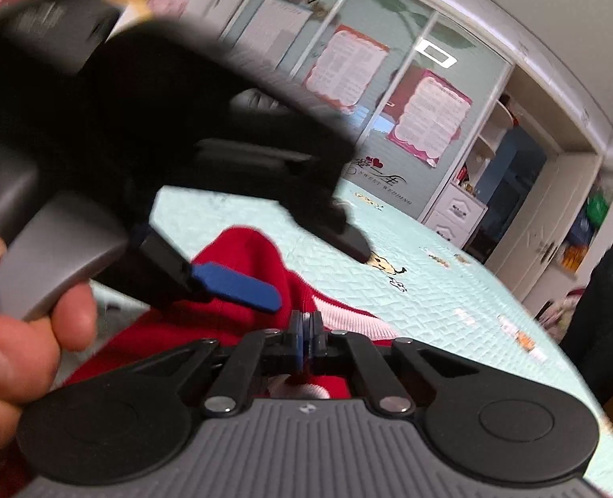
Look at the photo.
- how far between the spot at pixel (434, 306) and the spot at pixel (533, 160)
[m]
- The spot at pixel (434, 306) and the spot at pixel (533, 160) sit about 4.13 m from each other.
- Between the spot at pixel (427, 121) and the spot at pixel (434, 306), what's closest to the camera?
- Between the spot at pixel (427, 121) and the spot at pixel (434, 306), the one closer to the camera is the spot at pixel (434, 306).
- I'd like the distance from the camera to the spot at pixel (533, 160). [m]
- Looking through the camera, the spot at pixel (533, 160) is about 3.08 m away.
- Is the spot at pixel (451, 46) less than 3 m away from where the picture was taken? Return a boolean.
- true
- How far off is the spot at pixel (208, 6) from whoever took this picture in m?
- Measured from the camera, the spot at pixel (208, 6) is 1.47 m away.
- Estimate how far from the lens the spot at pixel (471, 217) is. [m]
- The depth of the spot at pixel (471, 217) is 2.03 m.
